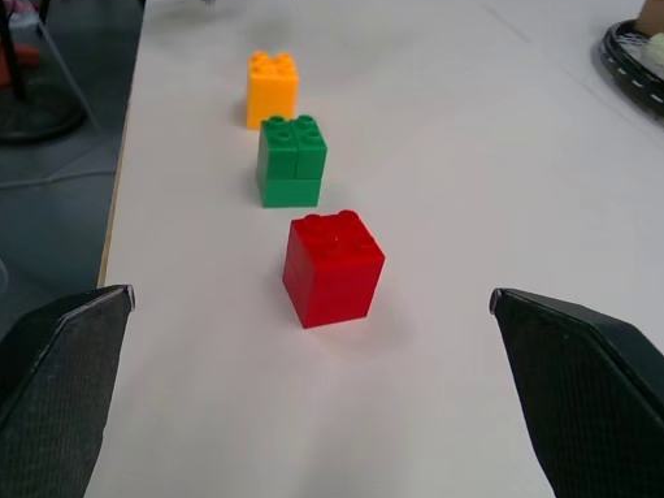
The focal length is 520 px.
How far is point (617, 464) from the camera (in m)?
0.07
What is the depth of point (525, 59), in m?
0.48
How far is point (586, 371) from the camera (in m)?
0.07
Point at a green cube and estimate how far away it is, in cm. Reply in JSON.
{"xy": [307, 134], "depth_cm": 26.2}
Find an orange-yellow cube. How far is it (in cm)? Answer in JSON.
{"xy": [272, 76], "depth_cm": 31.1}
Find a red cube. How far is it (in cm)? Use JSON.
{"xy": [333, 258], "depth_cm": 19.9}
